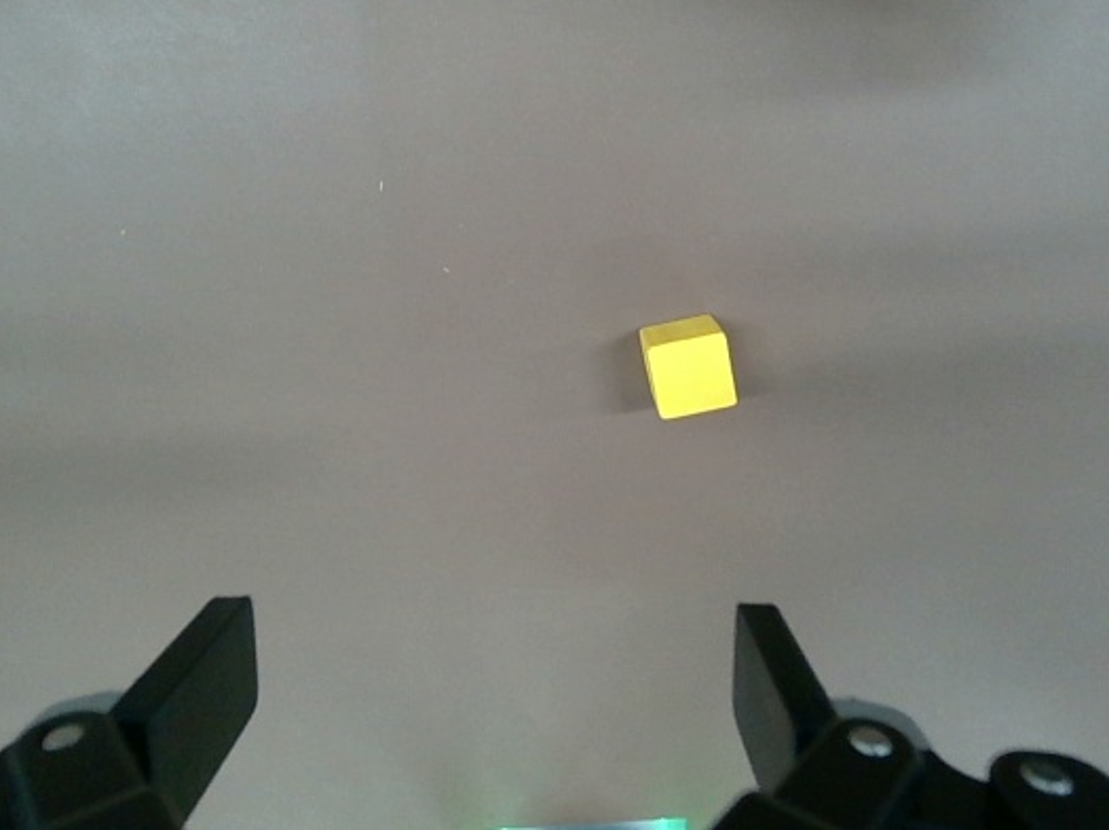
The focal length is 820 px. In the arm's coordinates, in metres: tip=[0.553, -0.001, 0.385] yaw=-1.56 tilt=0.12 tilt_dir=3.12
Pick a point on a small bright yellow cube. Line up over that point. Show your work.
Small bright yellow cube: at (685, 353)
Spot straight below the gripper: (536, 279)
Error right in the picture: about 0.093 m
Error up in the picture: about -0.039 m
Picture right, in the arm's axes = (cos(yaw), sin(yaw)) = (cos(-1.56), sin(-1.56)) = (0.011, -1.000)
Picture up, in the arm's axes = (-sin(yaw), cos(yaw)) = (1.000, 0.011)
Move = error right * picture right + error up * picture up = 0.093 * (0.011, -1.000) + (-0.039) * (1.000, 0.011) = (-0.038, -0.093) m
Target = tip + move = (0.553, -0.001) + (-0.038, -0.093) = (0.515, -0.094) m
Distance to move = sqrt((-0.038)^2 + (-0.093)^2) = 0.100 m
Lined up to begin with (within 0.02 m)? 0.100 >= 0.02, so no
